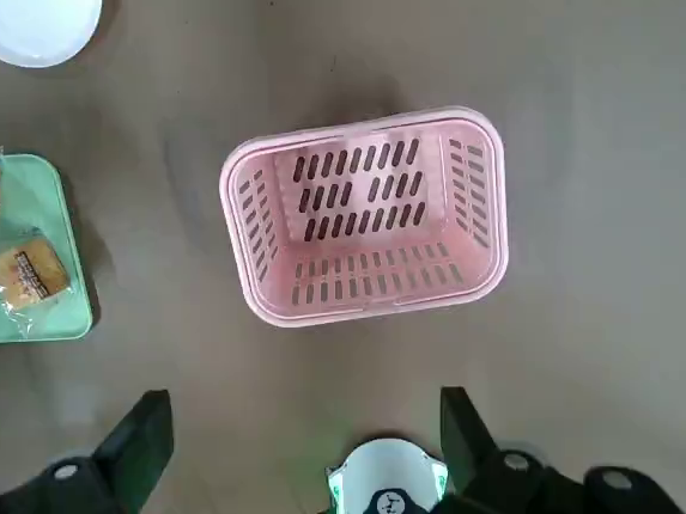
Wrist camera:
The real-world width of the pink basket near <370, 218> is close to 19.3 centimetres.
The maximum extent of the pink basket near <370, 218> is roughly 27.3 centimetres.
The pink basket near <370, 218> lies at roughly 61.3 centimetres from the camera.
